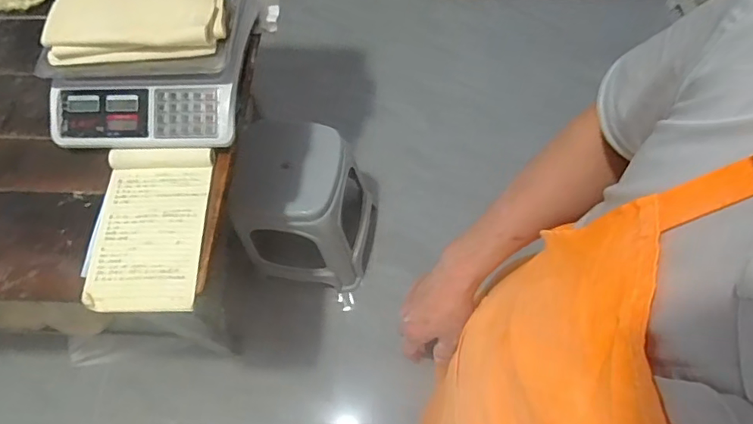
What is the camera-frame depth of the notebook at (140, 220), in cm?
84.5
